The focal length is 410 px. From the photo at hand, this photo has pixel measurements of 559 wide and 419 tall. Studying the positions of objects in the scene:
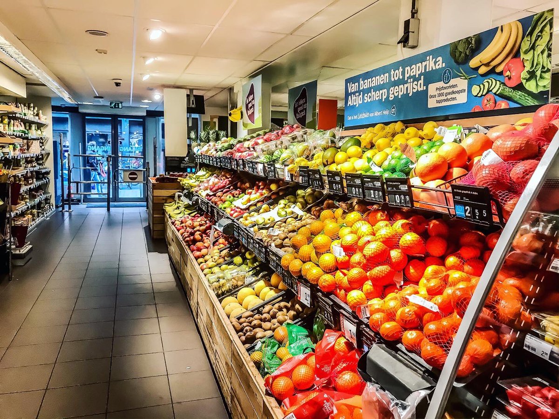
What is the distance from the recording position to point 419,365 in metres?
1.33

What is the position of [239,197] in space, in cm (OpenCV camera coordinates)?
(-49, -15, 500)

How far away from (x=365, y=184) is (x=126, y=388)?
2.43 meters

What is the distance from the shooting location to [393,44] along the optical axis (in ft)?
16.6

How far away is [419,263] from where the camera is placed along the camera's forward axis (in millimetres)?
1711

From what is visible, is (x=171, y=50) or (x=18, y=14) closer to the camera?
(x=18, y=14)

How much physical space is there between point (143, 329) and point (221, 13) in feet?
10.5

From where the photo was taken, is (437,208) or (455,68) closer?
(437,208)

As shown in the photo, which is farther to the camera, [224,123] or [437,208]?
[224,123]

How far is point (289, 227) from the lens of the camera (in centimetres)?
300

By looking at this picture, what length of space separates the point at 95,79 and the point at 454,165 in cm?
825

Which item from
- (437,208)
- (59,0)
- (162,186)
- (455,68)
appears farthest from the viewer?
(162,186)

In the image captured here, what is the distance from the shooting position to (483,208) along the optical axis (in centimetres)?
120

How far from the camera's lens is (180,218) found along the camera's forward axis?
676 centimetres

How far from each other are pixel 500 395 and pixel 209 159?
5.73 m

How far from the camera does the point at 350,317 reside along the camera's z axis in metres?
1.81

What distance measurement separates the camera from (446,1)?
261cm

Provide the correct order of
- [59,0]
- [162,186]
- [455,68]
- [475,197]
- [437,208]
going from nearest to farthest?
[475,197] < [437,208] < [455,68] < [59,0] < [162,186]

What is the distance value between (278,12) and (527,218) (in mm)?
3565

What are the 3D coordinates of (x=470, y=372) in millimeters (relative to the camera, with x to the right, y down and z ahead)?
(498, 425, 1072)

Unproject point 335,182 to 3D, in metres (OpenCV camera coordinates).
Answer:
(0.30, -0.15, 2.21)

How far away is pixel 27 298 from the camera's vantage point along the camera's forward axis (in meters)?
4.84

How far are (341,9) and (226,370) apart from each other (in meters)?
3.21
